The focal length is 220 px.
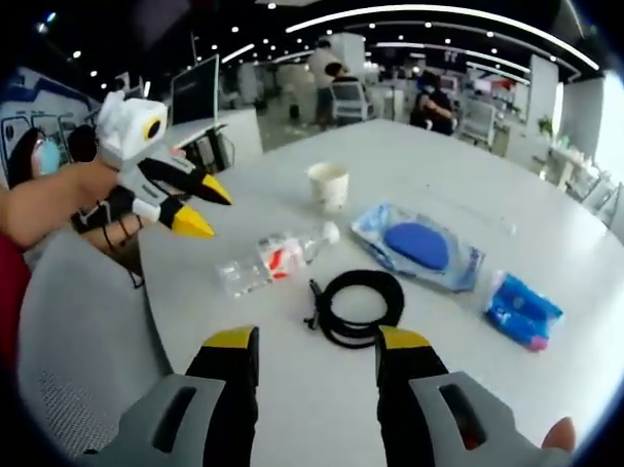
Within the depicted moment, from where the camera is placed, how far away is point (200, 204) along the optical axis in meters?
0.485

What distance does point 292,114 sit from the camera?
4.126 m

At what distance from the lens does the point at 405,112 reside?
296.2cm

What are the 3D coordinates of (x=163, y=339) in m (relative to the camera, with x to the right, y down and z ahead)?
(-0.204, 0.145, 0.223)

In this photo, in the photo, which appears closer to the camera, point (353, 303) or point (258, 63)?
point (353, 303)

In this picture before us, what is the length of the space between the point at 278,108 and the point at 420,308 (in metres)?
4.875

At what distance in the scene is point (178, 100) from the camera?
25.17 inches

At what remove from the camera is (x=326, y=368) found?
197 mm

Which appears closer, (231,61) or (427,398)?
(427,398)

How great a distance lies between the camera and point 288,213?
1.355ft

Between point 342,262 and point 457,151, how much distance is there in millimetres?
707

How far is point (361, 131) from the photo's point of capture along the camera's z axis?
2.719 feet

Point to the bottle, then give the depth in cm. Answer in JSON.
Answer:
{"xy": [273, 261], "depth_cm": 26.3}

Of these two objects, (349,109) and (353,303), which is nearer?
(353,303)

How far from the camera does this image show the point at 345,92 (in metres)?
2.310

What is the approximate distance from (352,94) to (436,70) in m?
1.367

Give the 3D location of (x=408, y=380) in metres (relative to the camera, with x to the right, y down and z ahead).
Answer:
(0.033, 0.050, 0.057)

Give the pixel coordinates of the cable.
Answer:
[362, 306]

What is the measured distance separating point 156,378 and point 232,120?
6.627 ft
